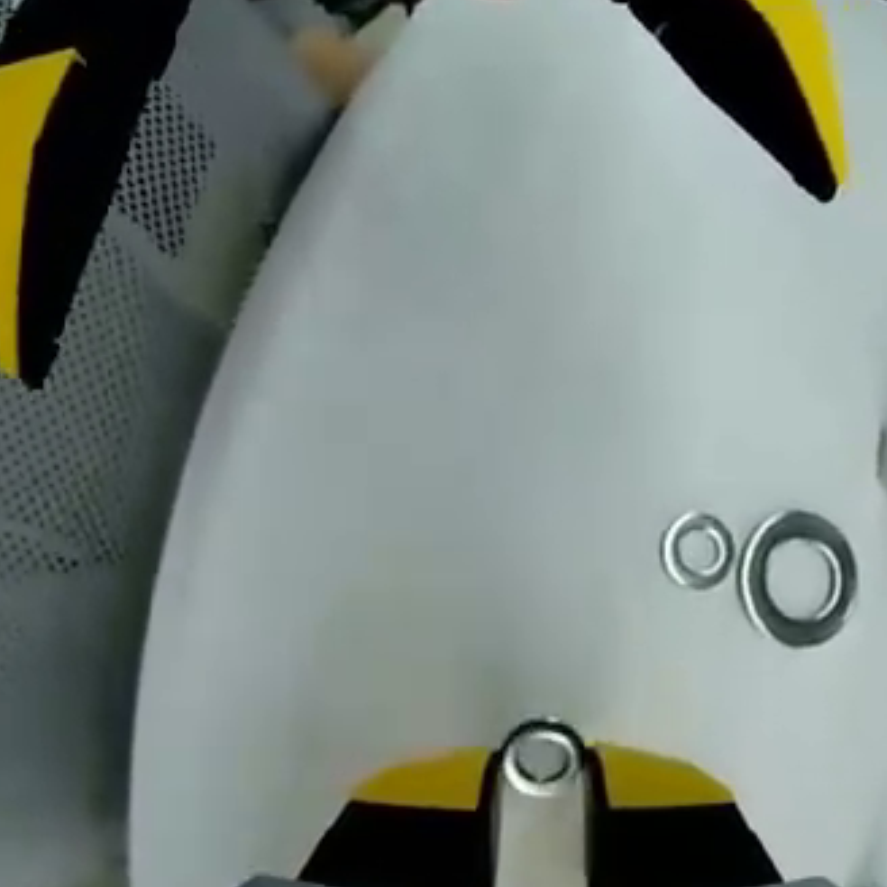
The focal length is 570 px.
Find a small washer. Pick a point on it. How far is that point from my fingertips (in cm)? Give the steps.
Where the fingertips would meet: at (534, 760), depth ≈ 12.5 cm
Small washer: at (701, 547), depth ≈ 13.9 cm
Ahead = object depth − fingertip depth = 13.9 − 12.5 = 1.4 cm
Right of the fingertips ≈ 4.2 cm
Down from the fingertips ≈ -4.9 cm
Distance = √(ahead² + right² + down²) = √(1.4² + 4.2² + (-4.9)²) = 6.6 cm
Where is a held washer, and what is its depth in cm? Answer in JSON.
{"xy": [544, 761], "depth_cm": 12.6}
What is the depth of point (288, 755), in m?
0.127
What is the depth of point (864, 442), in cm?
14.6
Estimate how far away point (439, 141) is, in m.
0.173
